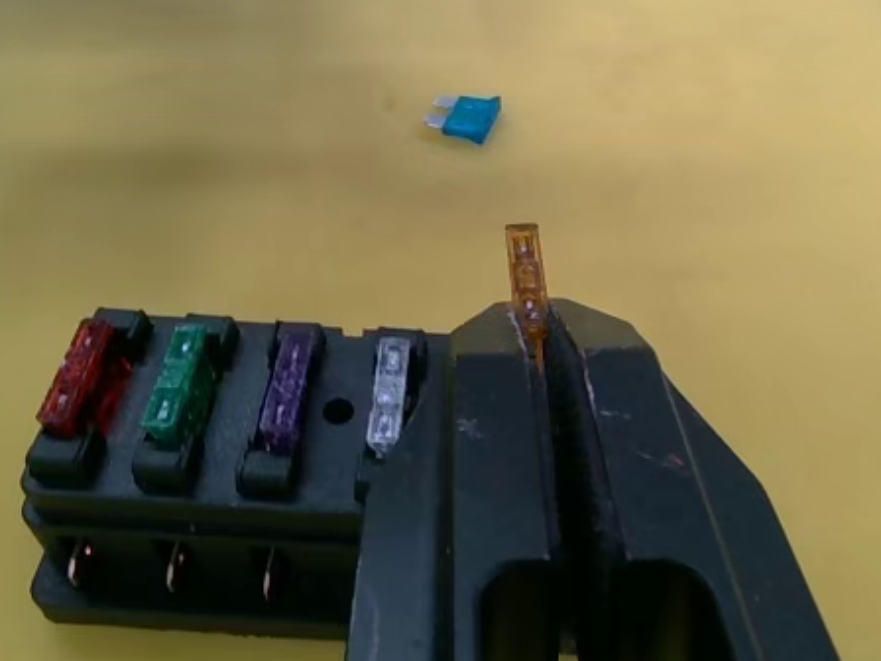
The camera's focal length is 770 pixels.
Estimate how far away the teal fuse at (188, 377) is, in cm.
12.6
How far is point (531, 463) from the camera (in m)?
0.06
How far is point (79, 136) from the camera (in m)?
0.20
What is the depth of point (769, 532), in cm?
6.2
